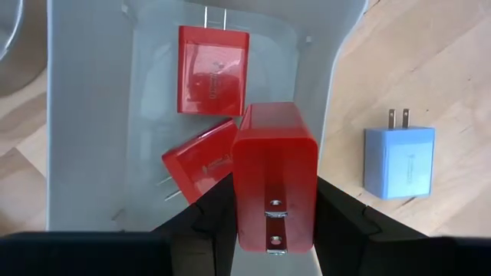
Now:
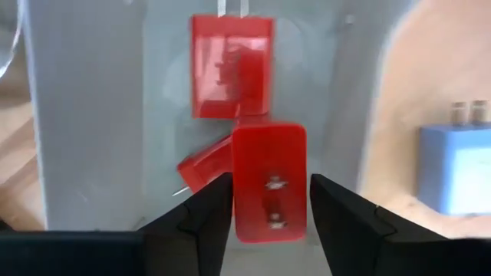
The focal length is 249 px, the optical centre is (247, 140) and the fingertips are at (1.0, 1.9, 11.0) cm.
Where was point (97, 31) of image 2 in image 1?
[98, 32]
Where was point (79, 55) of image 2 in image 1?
[84, 52]
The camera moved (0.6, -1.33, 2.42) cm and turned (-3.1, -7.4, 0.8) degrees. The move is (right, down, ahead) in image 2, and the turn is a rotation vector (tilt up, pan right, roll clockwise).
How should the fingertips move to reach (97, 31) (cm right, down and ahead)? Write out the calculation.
Match in image 1: (98, 32)
Lens distortion: small
Corrected for the turn = (98, 32) rotated by (3.1, 7.4, -0.8) degrees = (134, 25)
Parallax in x = 134 - 97 = 37 px
Pixels from centre = 134 - 247 = -113 px
Depth = (focal length * move right - pixels from centre * move ahead) / parallax = (249 * 0.6 - (-113) * 2.42) / 37 = (149.4 - (-273.46)) / 37 = 422.86 / 37 = 11.4 cm
Right of the camera ~ -7.0 cm
Down from the camera ~ -5.1 cm
From the fingertips = (right, down, depth) - fingertips = (-7.0, -5.1, 11.4) - (1.0, 1.9, 11.0) = (-8.0, -7.0, 0.4) cm
Would the fingertips close on that exact spot? no
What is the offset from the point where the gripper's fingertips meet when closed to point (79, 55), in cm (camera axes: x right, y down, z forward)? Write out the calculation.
Match in image 1: (84, 52)
Lens distortion: small
Corrected for the turn = (84, 52) rotated by (3.1, 7.4, -0.8) degrees = (123, 45)
Parallax in x = 123 - 79 = 44 px
Pixels from centre = 123 - 247 = -124 px
Depth = (focal length * move right - pixels from centre * move ahead) / parallax = (249 * 0.6 - (-124) * 2.42) / 44 = (149.4 - (-300.08)) / 44 = 449.48 / 44 = 10.2 cm
Right of the camera = (x - centre x) * depth / focal length = (79 - 247) * 10.2 / 249 = -6.9 cm
Down from the camera = (y - centre y) * depth / focal length = (55 - 140) * 10.2 / 249 = -3.5 cm
From the fingertips = (right, down, depth) - fingertips = (-6.9, -3.5, 10.2) - (1.0, 1.9, 11.0) = (-7.9, -5.4, -0.8) cm
Would the fingertips close on that exact spot? no
